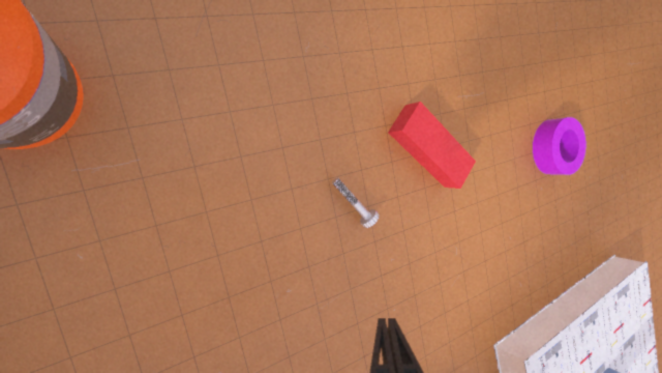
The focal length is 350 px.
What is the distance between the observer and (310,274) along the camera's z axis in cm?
24.5

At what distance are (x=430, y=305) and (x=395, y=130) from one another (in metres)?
0.150

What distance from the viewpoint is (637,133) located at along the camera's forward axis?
1.421 ft

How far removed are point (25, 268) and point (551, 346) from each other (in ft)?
1.308

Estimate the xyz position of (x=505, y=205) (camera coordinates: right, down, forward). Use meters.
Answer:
(0.164, 0.018, 0.331)

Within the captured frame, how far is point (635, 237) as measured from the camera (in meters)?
0.445

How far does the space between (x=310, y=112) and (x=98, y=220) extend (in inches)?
5.47

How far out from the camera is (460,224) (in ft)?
1.007

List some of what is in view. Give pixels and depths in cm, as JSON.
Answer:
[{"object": "bolt", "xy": [365, 214], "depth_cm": 25.1}, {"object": "block", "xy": [431, 145], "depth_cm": 26.4}, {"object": "book", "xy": [589, 326], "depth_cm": 34.9}]

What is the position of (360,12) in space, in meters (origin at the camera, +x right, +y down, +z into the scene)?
(0.021, -0.124, 0.251)

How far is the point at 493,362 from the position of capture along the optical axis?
0.336 m

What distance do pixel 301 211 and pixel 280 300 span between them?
0.061 meters

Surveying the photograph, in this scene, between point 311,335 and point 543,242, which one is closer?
point 311,335

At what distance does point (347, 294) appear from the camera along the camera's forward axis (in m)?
0.259

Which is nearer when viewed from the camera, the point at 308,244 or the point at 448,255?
the point at 308,244

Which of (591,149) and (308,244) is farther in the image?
(591,149)

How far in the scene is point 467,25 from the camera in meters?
0.298

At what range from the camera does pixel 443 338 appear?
305mm
